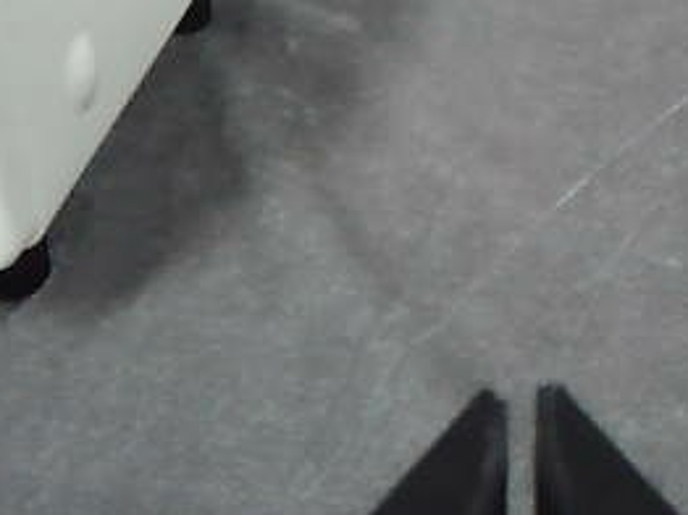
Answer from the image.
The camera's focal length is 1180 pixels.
Q: Does the camera see the point at <544, 311> from a shorter distance than the point at <172, 127>?
A: yes
Q: Work out how far the point at <172, 282> is from the camera's viewpoint.
A: about 320 mm
Q: Please verify whether the lens is less than 280 mm from the point at <274, 3>.
A: no
Q: Using depth, how far is the point at <274, 3> from the point at <19, 69>?
A: about 184 mm
Q: What depth does the camera see the point at <526, 74> at?
A: about 394 mm
Q: Judging from the image, how far is the point at <526, 74> from the point at <172, 127>?
A: about 117 mm
